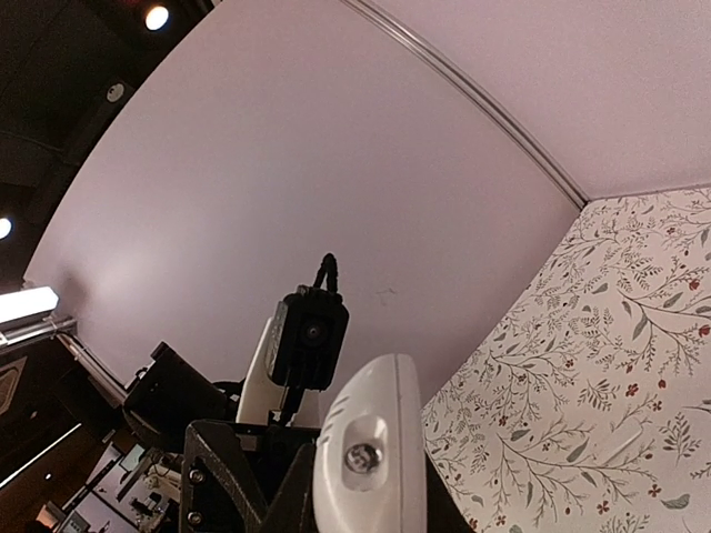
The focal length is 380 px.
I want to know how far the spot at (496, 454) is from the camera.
Around 450mm

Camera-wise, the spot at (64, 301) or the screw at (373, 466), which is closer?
The screw at (373, 466)

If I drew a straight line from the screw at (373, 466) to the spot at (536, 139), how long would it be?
Around 835mm

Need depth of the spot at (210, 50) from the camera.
Around 709mm

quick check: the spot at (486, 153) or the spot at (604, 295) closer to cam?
The spot at (604, 295)

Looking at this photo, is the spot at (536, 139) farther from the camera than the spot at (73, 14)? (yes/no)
No

